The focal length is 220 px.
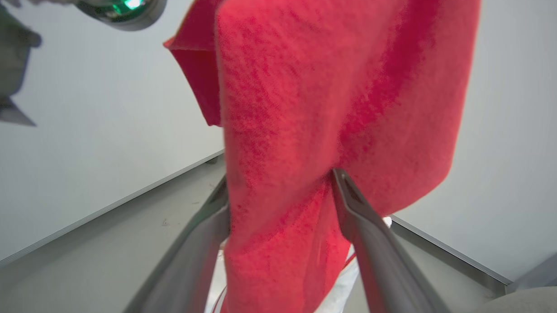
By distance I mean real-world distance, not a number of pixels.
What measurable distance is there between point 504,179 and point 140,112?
2.724ft

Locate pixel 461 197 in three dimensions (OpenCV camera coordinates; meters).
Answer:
(0.453, 0.101, 0.537)

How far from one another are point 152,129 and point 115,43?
0.206 m

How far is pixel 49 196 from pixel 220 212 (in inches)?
22.17

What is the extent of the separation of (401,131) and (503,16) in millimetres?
504

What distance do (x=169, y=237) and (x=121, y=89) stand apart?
1.254 ft

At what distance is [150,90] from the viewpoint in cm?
49.6

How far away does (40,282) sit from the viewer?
1.474ft

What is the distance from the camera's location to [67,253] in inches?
20.02

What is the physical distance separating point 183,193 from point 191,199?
36mm

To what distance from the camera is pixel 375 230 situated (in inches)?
2.83

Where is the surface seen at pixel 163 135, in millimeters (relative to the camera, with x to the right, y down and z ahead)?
(-302, -54, 577)

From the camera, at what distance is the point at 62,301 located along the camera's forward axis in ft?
1.410

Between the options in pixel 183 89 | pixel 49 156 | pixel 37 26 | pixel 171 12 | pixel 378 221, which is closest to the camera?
pixel 378 221

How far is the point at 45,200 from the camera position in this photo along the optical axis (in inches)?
16.70

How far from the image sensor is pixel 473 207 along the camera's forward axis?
53.1 centimetres

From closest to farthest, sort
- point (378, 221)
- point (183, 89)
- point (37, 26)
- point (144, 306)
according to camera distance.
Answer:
1. point (144, 306)
2. point (378, 221)
3. point (37, 26)
4. point (183, 89)

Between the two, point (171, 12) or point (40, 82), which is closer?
point (40, 82)

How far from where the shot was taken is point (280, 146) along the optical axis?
0.258 feet

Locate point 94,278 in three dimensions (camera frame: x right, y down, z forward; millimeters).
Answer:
(-410, 274, 478)

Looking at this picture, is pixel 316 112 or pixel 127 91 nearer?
pixel 316 112

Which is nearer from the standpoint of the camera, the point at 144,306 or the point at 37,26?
the point at 144,306

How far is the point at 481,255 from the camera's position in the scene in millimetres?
562
